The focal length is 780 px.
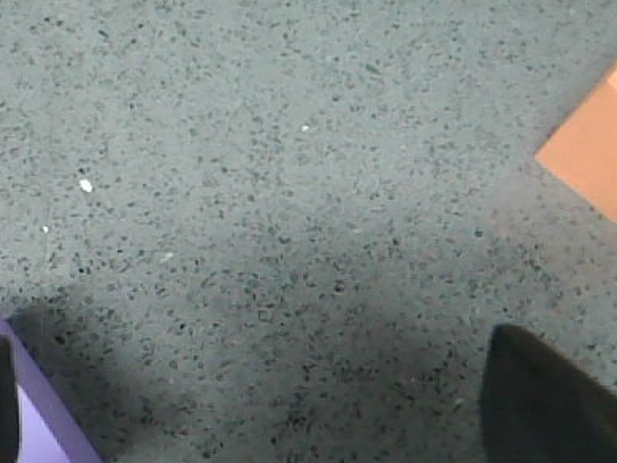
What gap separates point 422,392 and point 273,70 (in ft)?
0.425

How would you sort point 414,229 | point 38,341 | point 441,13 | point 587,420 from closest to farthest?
point 587,420 → point 38,341 → point 414,229 → point 441,13

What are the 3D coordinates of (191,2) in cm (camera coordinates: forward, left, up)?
(30.3, 4.6, 9.1)

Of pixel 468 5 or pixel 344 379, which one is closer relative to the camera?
pixel 344 379

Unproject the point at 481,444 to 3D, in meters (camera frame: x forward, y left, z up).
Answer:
(0.268, -0.056, -0.069)

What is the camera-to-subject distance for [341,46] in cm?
30.5

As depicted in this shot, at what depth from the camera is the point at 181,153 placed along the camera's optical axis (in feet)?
0.933

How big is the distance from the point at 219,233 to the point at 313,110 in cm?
6.0

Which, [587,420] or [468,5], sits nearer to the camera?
[587,420]

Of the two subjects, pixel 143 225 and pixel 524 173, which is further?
pixel 524 173

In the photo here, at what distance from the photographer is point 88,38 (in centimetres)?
29.3

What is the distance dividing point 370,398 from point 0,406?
17.7 centimetres

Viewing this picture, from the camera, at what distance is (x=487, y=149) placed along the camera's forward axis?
0.980 feet

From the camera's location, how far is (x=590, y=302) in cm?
28.6

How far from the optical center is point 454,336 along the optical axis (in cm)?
27.7

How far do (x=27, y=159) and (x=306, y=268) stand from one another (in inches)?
4.27

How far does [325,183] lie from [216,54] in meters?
0.067

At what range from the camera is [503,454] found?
0.113 metres

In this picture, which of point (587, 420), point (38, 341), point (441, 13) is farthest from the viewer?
point (441, 13)

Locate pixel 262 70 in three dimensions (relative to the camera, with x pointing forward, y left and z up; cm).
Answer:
(29.8, 1.8, 6.2)

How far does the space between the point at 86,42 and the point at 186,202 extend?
0.076 m

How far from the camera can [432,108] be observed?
0.301 metres

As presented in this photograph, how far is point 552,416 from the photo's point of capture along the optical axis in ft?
0.319
